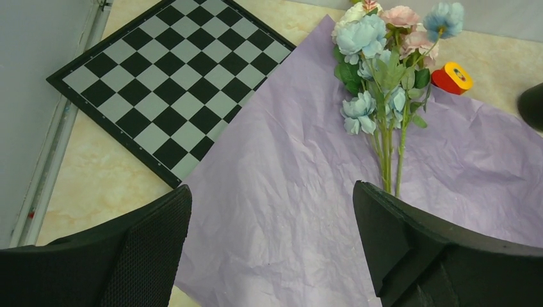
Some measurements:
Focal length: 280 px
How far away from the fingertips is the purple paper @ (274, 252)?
Approximately 0.25 m
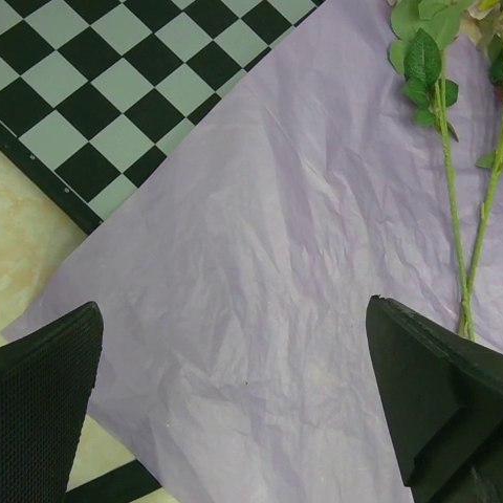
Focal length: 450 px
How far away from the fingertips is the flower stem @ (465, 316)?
Approximately 0.33 m
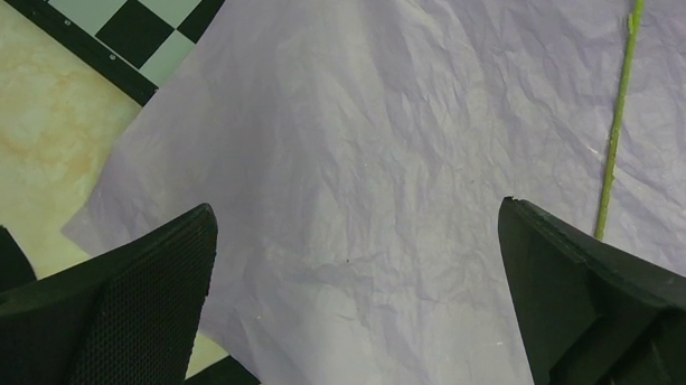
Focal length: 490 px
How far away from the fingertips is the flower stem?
Approximately 0.27 m
